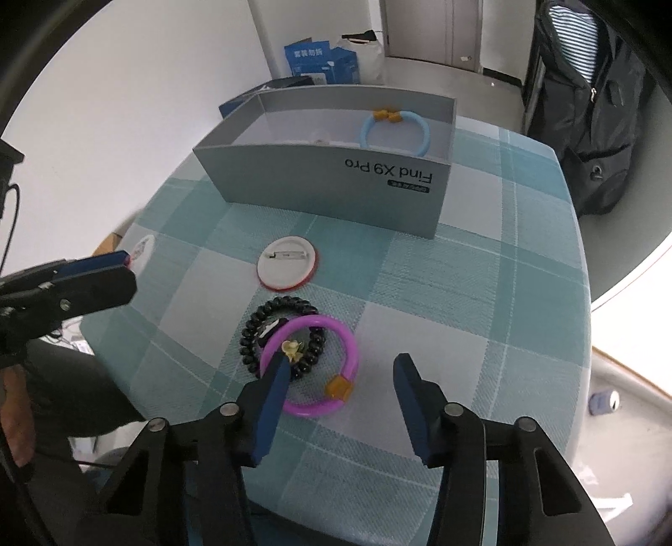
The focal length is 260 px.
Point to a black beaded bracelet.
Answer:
(273, 311)

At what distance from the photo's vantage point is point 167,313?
0.167 metres

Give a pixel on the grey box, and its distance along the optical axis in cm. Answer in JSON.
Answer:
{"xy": [327, 185], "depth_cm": 15.1}

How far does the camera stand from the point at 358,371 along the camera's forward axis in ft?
0.438

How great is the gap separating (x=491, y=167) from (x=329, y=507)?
0.916 ft

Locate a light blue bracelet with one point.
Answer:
(394, 135)

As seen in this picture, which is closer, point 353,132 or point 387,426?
point 387,426

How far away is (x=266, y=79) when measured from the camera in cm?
91.3

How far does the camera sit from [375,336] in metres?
0.141

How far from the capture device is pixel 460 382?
12.2 centimetres

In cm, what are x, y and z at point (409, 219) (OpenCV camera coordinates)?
(4.1, -4.4, 15.3)

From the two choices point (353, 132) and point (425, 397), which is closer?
point (425, 397)

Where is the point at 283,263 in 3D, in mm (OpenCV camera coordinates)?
(-39, -18, 167)

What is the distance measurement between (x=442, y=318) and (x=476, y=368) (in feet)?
0.114

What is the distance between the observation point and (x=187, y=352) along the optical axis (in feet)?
0.495

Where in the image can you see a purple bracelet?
(332,335)

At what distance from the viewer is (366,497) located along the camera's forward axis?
102 millimetres

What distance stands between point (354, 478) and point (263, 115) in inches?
11.82

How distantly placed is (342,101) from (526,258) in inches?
7.51

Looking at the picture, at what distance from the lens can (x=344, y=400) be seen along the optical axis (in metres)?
0.124
